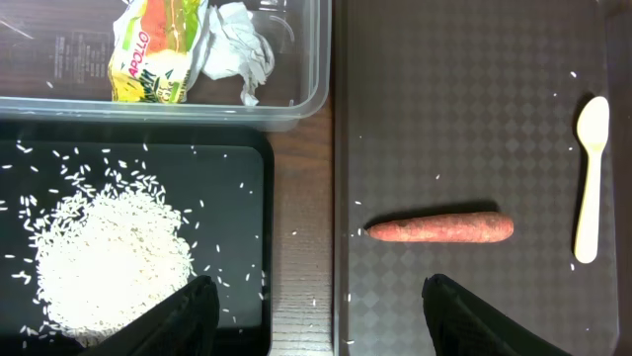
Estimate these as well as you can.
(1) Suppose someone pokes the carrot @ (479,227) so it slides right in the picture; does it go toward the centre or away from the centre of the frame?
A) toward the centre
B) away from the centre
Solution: B) away from the centre
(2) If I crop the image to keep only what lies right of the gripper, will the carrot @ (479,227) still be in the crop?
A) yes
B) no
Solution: A) yes
